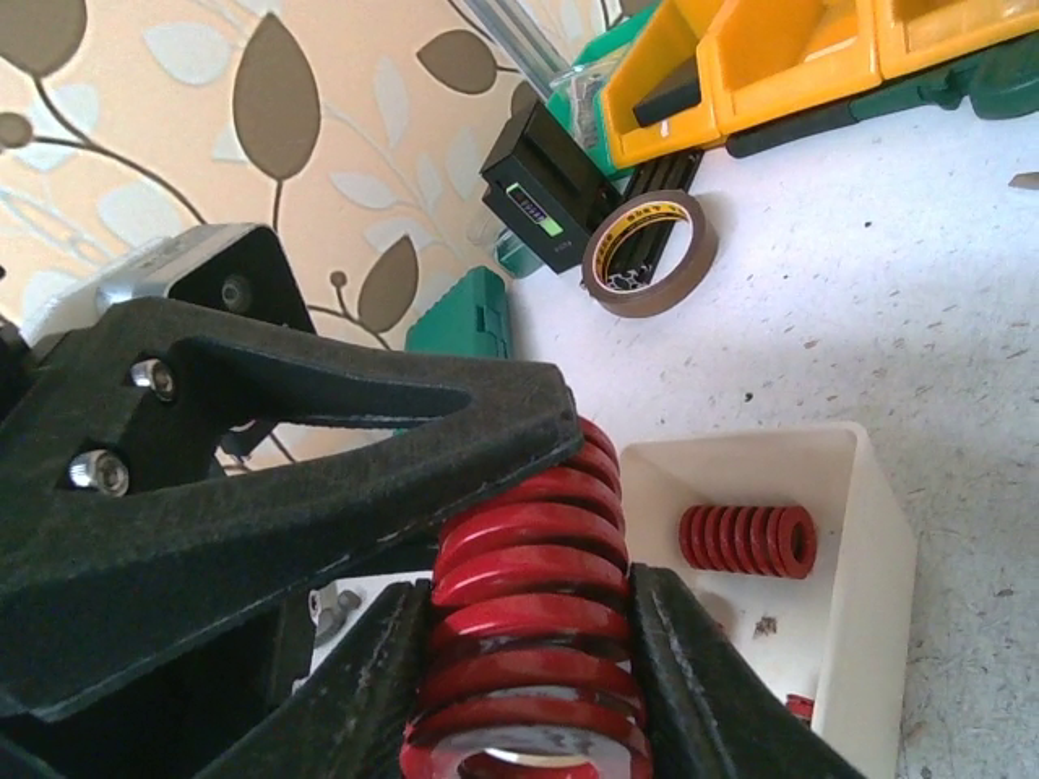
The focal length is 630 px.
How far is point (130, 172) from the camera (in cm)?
54.2
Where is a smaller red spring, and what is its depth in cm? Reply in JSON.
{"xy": [747, 541], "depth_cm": 26.7}
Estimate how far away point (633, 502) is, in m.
0.286
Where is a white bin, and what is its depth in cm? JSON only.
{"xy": [869, 560], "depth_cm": 20.0}
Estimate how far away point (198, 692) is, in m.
0.102
